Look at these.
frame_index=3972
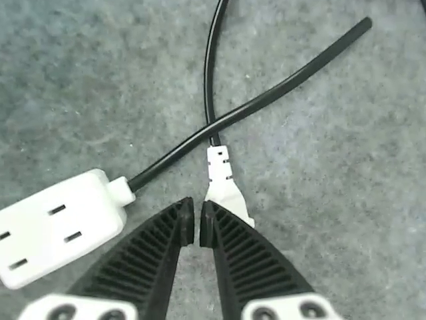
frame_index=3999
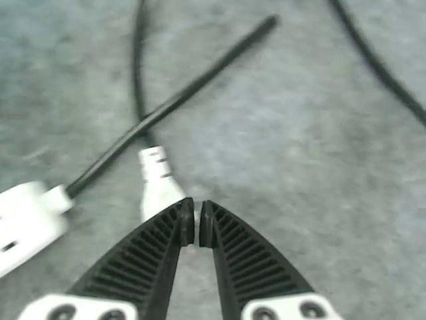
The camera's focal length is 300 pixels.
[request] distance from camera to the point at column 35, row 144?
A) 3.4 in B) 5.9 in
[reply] B
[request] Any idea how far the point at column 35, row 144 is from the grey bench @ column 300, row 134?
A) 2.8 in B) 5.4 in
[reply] B
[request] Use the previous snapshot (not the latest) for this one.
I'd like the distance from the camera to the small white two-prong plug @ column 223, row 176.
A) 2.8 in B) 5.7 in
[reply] B
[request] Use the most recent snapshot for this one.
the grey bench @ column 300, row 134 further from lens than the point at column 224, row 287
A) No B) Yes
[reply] B
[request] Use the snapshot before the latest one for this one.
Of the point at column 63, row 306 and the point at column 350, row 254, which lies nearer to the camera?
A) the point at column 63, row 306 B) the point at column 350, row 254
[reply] A
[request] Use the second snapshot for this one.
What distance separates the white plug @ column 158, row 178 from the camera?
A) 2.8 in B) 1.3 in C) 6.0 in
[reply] C
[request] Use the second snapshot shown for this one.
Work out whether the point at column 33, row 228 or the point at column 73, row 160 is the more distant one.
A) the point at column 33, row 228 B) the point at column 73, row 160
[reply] B
